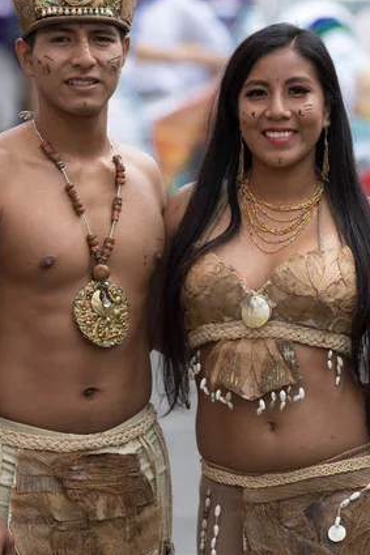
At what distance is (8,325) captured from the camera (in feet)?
16.5

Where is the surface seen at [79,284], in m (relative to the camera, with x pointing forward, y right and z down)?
(5.07, -0.23, 0.01)

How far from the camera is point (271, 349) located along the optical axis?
501cm

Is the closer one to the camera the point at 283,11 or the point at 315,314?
the point at 315,314

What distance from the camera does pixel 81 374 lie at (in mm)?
5082

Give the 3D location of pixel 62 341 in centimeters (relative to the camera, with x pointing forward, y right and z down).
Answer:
(504, -27, 14)

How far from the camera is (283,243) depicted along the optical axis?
16.9 ft

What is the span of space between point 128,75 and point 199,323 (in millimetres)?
9107

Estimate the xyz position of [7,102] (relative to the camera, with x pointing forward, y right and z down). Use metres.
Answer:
(26.07, -1.99, -1.96)

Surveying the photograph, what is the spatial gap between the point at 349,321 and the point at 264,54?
62cm

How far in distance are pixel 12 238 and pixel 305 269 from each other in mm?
634

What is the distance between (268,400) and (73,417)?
1.41 feet

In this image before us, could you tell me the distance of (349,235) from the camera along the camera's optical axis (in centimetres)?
511

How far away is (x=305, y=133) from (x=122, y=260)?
19.3 inches

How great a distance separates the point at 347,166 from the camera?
5221mm

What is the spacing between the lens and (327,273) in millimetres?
5022

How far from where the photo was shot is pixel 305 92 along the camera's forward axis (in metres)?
5.13

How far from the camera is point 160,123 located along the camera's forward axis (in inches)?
549

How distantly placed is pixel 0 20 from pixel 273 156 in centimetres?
2135

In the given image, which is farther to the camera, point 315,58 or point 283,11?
point 283,11
